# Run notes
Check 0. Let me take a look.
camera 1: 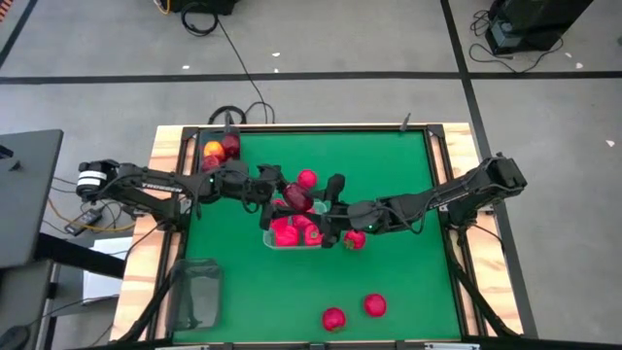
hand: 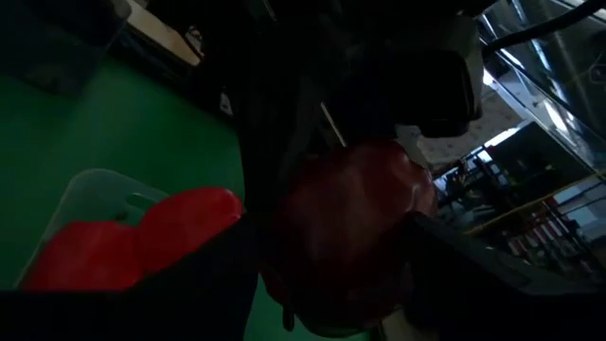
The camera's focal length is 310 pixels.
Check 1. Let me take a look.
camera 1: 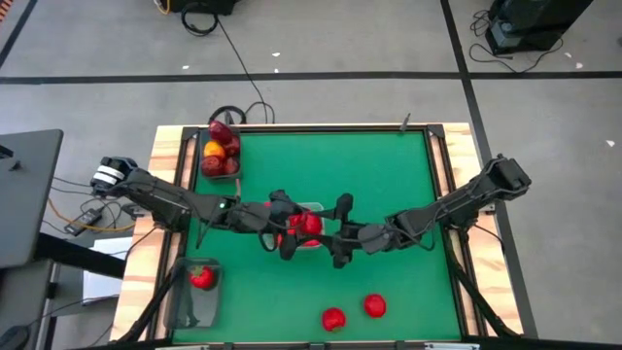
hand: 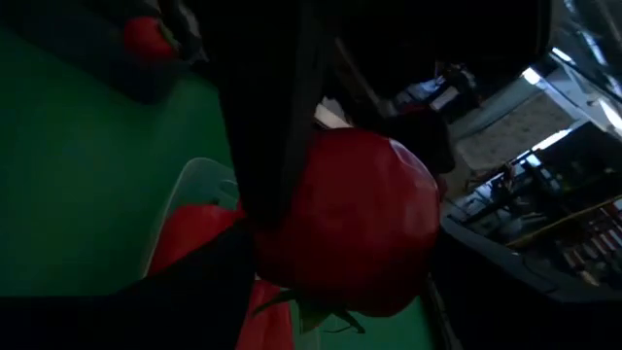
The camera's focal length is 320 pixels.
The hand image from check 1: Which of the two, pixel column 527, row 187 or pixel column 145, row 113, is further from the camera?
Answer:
pixel column 527, row 187
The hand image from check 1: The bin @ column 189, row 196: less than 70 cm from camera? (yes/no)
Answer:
yes
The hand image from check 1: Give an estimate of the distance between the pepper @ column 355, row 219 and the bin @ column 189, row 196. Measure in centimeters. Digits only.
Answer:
22.7
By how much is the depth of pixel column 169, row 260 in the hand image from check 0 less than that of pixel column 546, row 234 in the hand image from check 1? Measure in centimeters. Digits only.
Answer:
229.3
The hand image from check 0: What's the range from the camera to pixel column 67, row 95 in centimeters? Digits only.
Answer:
34.6
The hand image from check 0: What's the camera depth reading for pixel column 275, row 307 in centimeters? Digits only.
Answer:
39.0
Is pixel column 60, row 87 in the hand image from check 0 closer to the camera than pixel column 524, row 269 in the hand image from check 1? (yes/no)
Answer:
no
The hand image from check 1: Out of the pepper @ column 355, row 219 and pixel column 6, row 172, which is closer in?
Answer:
pepper @ column 355, row 219
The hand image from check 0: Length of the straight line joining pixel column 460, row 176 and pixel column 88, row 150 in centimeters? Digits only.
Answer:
386.3
